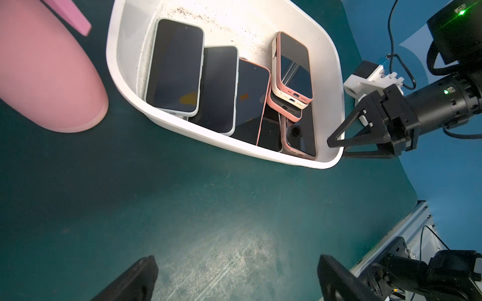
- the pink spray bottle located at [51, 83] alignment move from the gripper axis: left by 152 mm and up by 79 mm
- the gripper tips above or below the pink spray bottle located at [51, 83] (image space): below
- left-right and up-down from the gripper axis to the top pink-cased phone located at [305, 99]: right by 120 mm and up by 42 mm
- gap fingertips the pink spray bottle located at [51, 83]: 192 mm
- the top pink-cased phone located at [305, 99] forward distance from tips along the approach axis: 252 mm
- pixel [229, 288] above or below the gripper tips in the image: below
